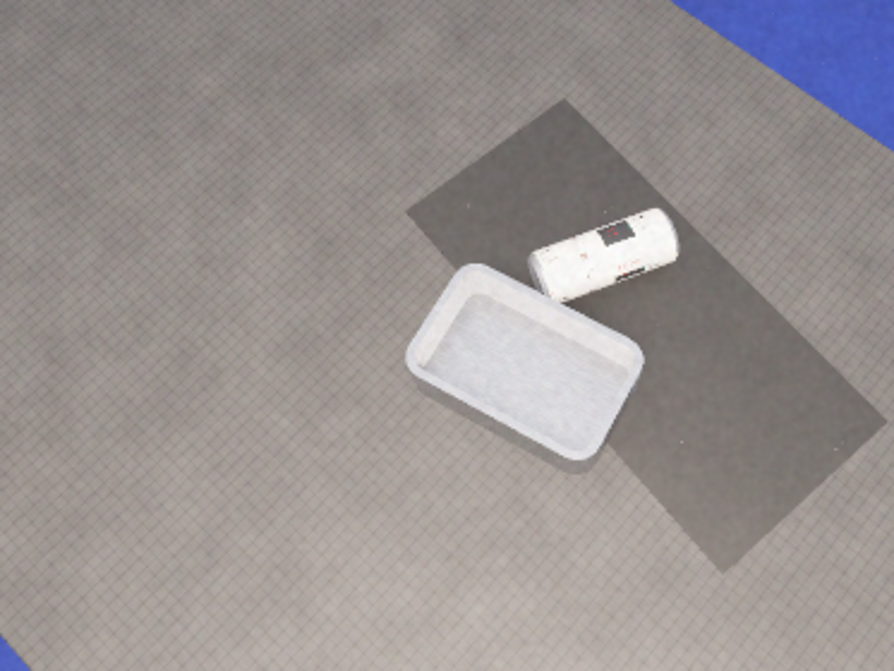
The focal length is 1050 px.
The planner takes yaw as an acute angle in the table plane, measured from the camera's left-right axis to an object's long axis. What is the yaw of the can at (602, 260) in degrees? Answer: 20°
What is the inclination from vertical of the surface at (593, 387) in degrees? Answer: 90°
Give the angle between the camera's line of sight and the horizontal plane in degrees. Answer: 69°
